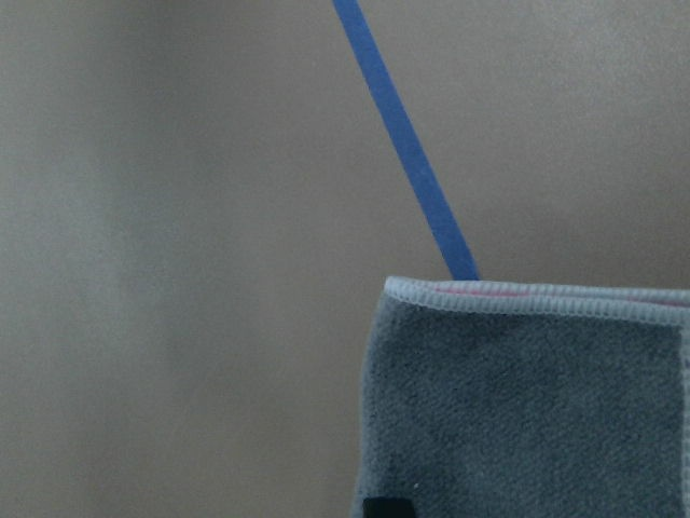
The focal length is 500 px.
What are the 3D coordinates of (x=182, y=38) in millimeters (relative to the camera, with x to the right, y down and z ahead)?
(-85, -114, 260)

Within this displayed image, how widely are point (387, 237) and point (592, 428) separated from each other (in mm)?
98

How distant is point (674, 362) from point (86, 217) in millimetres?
274

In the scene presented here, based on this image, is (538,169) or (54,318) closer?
(538,169)

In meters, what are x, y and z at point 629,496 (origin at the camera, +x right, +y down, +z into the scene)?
(0.085, 0.072, 0.149)

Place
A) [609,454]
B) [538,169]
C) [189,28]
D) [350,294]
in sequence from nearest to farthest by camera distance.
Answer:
[609,454] → [538,169] → [350,294] → [189,28]

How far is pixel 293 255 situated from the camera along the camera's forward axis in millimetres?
219

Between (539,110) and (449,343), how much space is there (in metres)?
0.094

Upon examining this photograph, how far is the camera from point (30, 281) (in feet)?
0.924

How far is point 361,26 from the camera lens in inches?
8.65

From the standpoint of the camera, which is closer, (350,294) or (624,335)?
(624,335)

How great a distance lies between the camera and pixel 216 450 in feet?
0.728

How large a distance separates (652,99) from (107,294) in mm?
257

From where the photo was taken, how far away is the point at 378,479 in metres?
0.169

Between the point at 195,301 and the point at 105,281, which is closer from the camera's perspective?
the point at 195,301

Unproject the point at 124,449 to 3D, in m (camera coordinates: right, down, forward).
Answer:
(-0.107, 0.093, 0.241)

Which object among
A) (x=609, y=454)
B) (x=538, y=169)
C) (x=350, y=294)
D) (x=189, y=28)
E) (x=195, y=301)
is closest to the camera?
(x=609, y=454)

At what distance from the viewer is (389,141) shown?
0.682ft

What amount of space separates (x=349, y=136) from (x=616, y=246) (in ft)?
0.369

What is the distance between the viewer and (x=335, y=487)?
0.198 m

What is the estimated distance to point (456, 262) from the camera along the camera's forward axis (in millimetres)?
191

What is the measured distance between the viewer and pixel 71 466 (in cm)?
25.3

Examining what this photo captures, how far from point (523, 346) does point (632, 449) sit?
0.043 m
